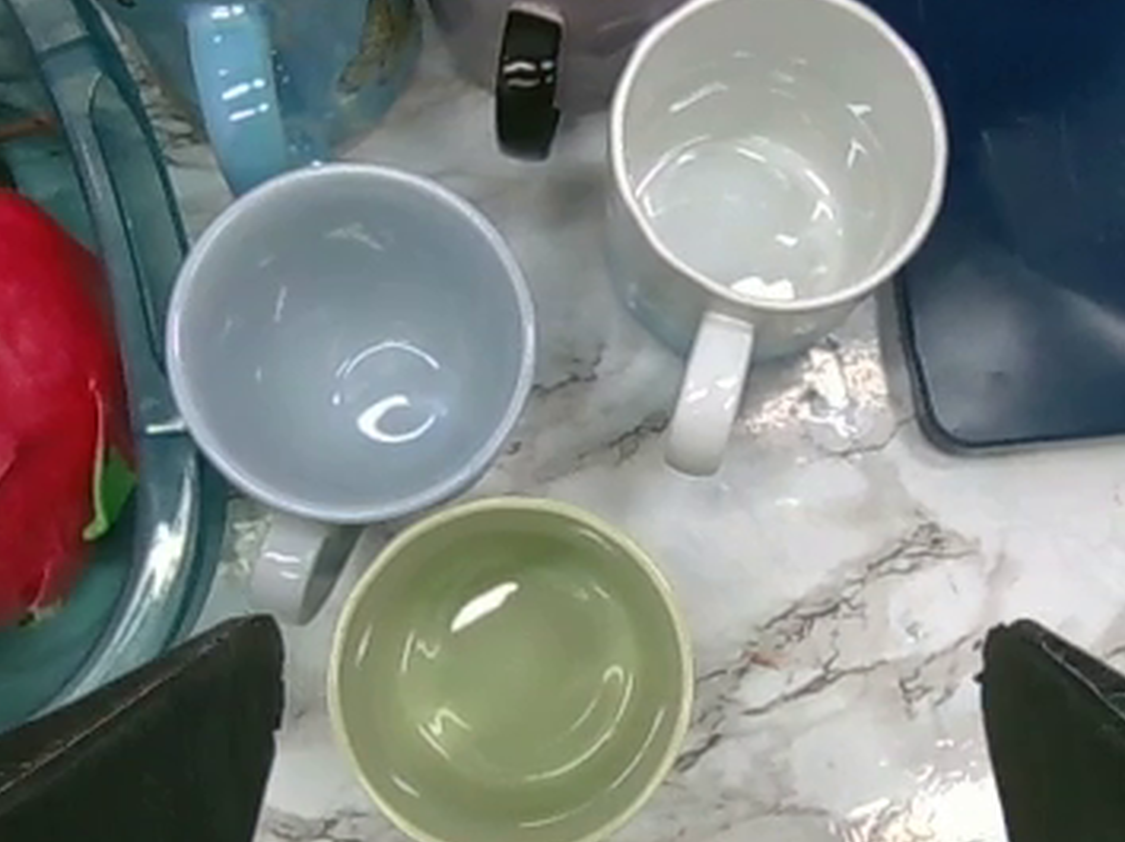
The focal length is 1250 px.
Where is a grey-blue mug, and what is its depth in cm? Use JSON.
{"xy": [347, 338], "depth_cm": 35.1}
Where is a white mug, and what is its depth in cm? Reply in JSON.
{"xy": [777, 150], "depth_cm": 40.5}
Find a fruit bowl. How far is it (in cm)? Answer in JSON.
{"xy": [103, 198], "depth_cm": 30.1}
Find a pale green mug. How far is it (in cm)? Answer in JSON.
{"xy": [510, 672], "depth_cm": 38.1}
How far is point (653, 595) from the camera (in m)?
0.313
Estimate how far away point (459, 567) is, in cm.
35.8
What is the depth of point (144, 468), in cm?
29.7
